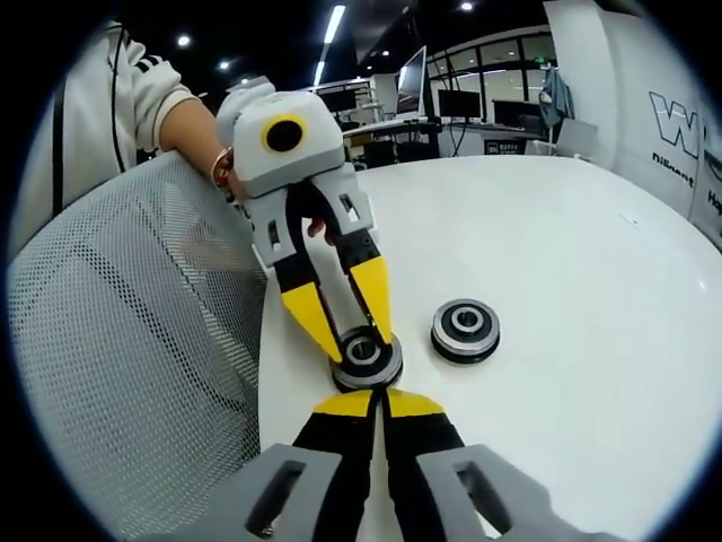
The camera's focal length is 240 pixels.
- How far away from the viewer does the spot at (485,324) sit, in millimetres?
- 129 mm.
- What depth would a depth sensor at the camera report for the spot at (551,216), in millimetres?
- 260 mm.
- Depth reading at the spot at (495,290), in millimetres?
- 174 mm.
- I need the actual distance from the spot at (508,372) to the spot at (485,324), not the on-screen one. Use millimetres.
- 34 mm.
- camera to the spot at (394,93) distance pls
Use millimetres.
- 3841 mm.
